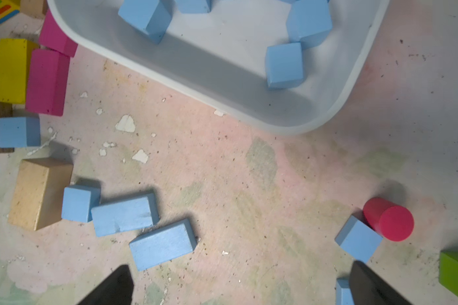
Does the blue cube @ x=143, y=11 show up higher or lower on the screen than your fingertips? higher
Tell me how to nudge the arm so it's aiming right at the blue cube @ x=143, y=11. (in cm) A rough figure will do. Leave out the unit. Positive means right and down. -8, -10
